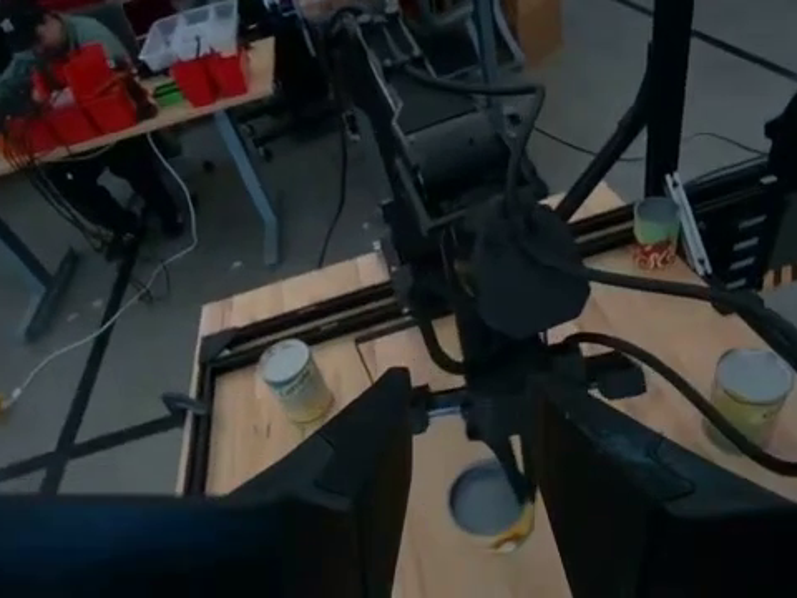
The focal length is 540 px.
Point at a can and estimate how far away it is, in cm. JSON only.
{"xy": [289, 372], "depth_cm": 66.2}
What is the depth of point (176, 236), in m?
3.055
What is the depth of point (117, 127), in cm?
210.6
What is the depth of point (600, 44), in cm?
370.9
